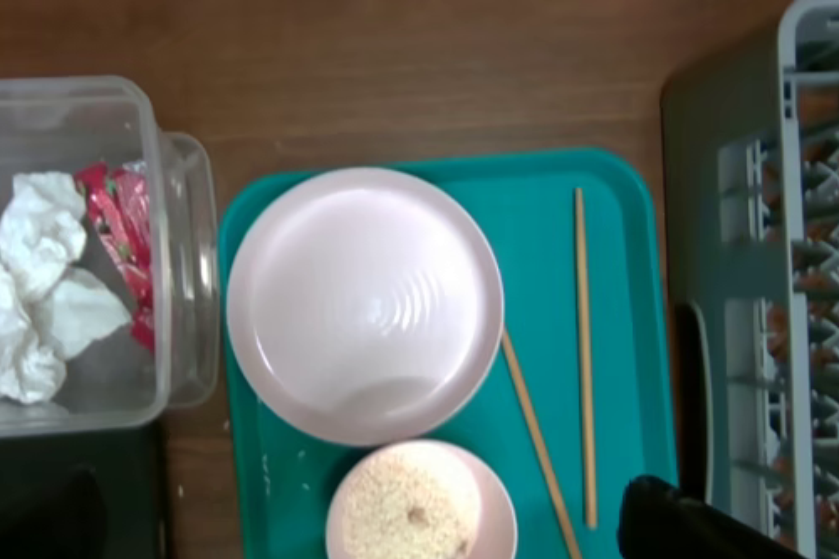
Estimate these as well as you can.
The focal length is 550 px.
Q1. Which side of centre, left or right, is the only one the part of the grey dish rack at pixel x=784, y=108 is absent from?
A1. left

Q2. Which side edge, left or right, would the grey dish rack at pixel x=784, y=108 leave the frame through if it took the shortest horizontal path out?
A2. right

